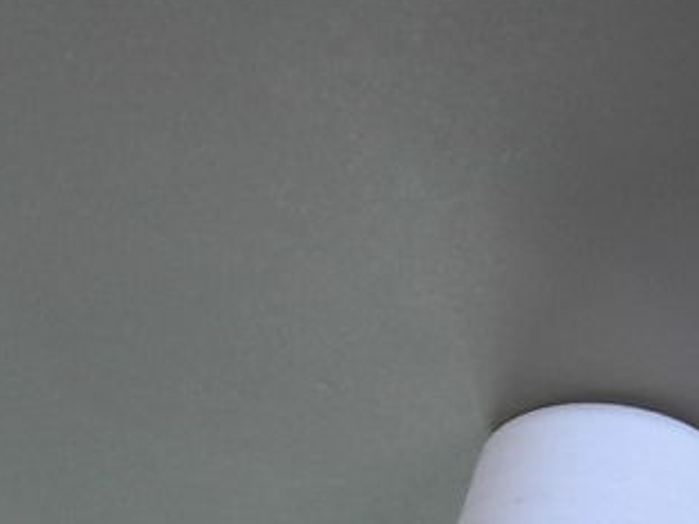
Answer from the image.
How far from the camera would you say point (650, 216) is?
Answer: Estimated at 6.4 inches.
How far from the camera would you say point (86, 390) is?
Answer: Estimated at 10.1 inches.
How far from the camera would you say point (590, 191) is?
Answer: Estimated at 6.3 inches.
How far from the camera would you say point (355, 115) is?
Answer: Estimated at 6.3 inches.
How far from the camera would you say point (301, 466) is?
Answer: Estimated at 10.4 inches.
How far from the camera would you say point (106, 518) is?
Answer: Estimated at 12.7 inches.
